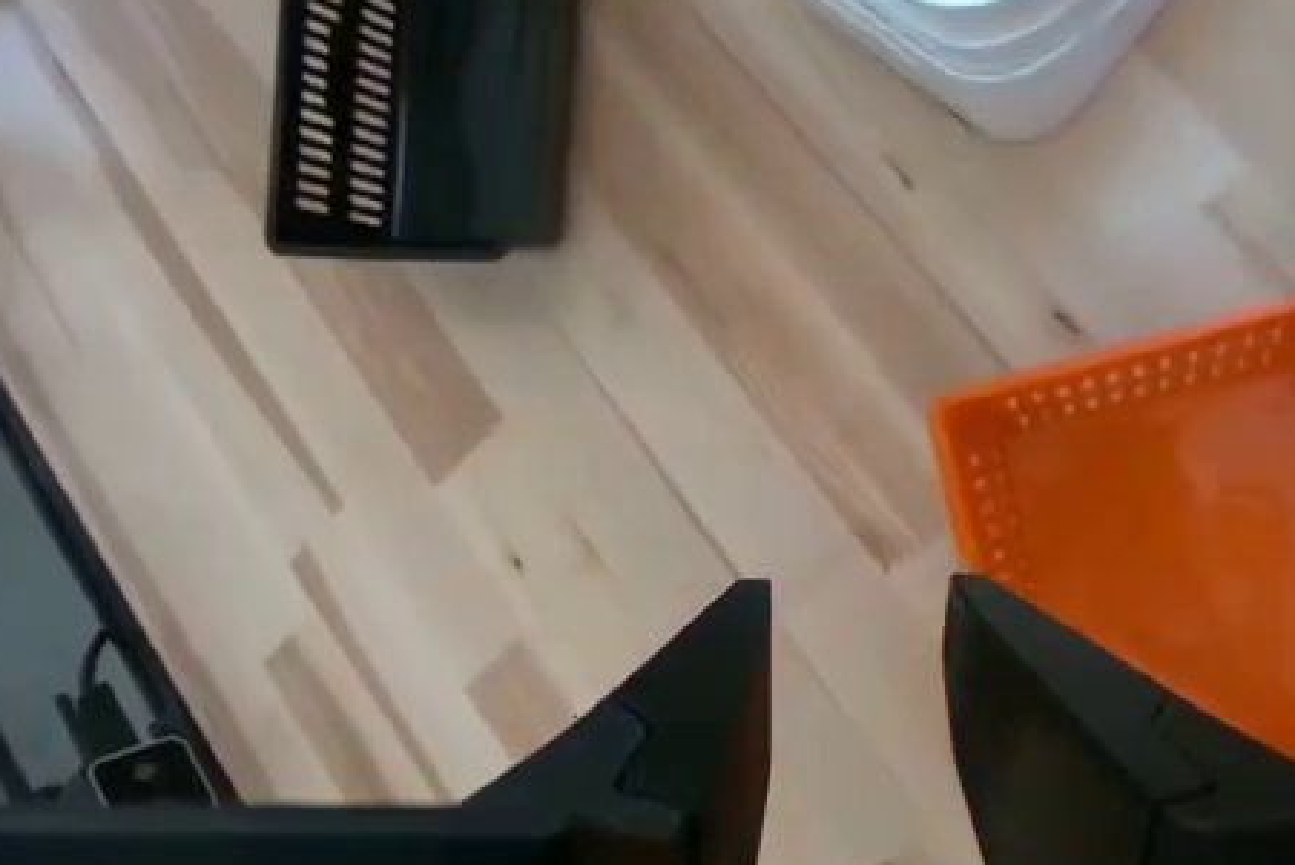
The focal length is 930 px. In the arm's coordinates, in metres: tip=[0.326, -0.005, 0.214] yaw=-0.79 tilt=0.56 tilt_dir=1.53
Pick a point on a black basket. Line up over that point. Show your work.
Black basket: at (426, 56)
Spot straight below the gripper: (1050, 538)
Offset right in the picture ~ -0.256 m
Offset up in the picture ~ 0.203 m
Picture right, in the arm's axes = (cos(yaw), sin(yaw)) = (cos(-0.79), sin(-0.79)) = (0.704, -0.710)
Picture up, in the arm's axes = (-sin(yaw), cos(yaw)) = (0.710, 0.704)
Move = offset right * picture right + offset up * picture up = -0.256 * (0.704, -0.710) + 0.203 * (0.710, 0.704) = (-0.036, 0.325) m
Target = tip + move = (0.326, -0.005) + (-0.036, 0.325) = (0.290, 0.320) m
Length of the move = sqrt((-0.036)**2 + 0.325**2) = 0.327 m
Lined up before the move (within 0.02 m)? 0.327 >= 0.02, so no
